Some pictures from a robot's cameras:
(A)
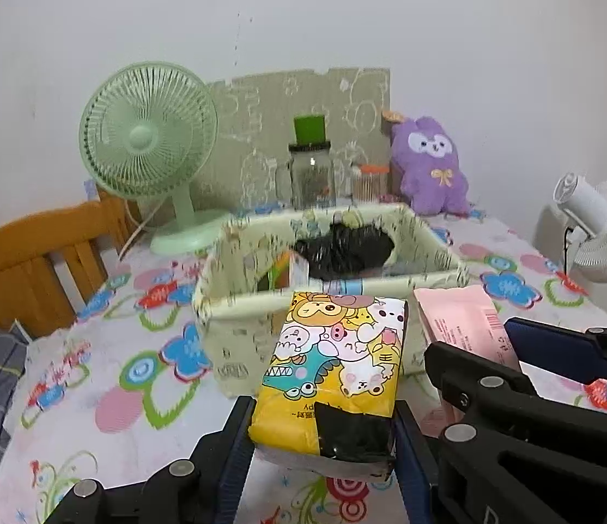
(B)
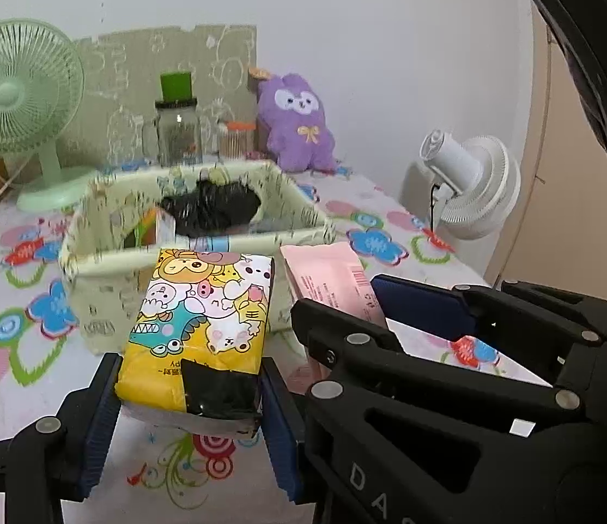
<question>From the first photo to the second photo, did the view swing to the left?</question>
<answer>no</answer>
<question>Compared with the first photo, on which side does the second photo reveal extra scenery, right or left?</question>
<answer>right</answer>
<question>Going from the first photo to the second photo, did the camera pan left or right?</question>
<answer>right</answer>
